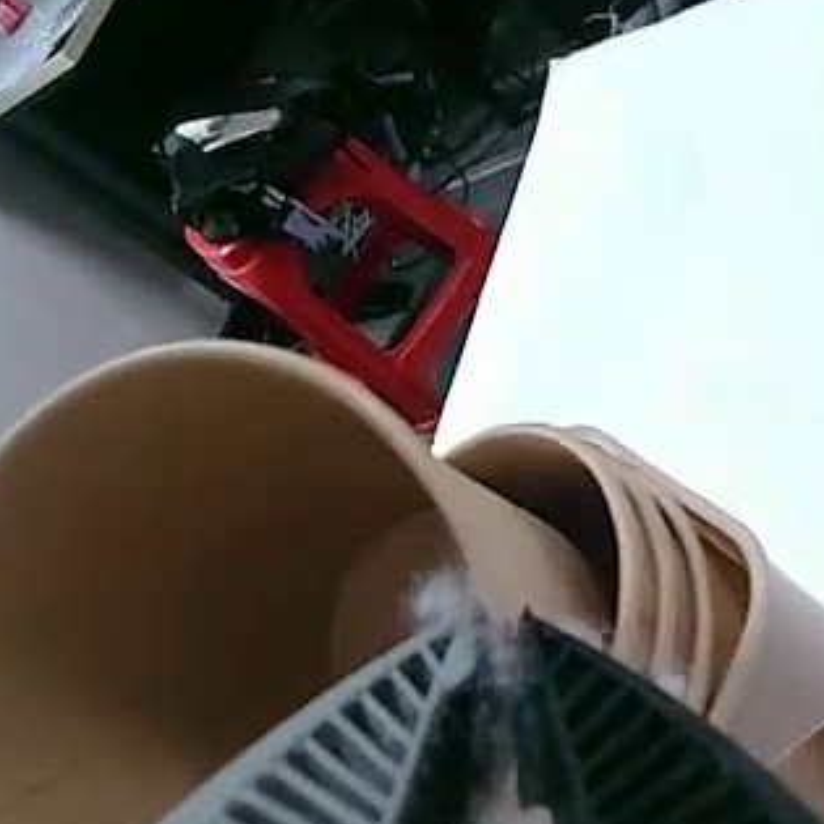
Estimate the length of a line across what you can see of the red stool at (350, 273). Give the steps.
True span ≈ 29.6 cm
Edge pixels: (303, 339), (414, 184)
Apparent span = √((414 - 303)² + (339 - 184)²) = 191 px
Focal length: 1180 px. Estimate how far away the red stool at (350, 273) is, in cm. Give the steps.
Depth = focal length · true span / apparent span = 1180 · 29.6 / 191 = 182.9 cm
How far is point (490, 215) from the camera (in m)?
2.162
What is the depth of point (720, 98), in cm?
53.0
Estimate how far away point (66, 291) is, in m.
2.174
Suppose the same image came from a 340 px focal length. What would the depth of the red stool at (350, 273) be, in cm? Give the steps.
Depth = focal length · true span / apparent span = 340 · 29.6 / 191 = 52.7 cm
